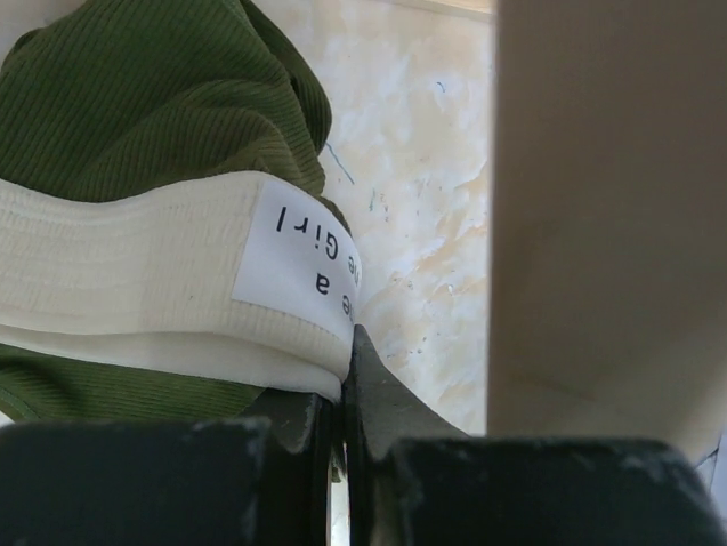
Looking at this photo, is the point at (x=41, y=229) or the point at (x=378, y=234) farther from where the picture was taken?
point at (x=378, y=234)
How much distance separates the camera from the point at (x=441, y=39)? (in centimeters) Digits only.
23.5
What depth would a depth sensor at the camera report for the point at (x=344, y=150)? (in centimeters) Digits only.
22.3
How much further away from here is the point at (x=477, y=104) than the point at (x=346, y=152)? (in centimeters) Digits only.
3.4
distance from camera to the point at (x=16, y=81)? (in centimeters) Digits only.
12.3
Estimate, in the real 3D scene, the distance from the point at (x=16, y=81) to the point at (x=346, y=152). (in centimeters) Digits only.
13.0
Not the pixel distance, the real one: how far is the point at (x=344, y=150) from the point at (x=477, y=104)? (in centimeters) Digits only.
8.3
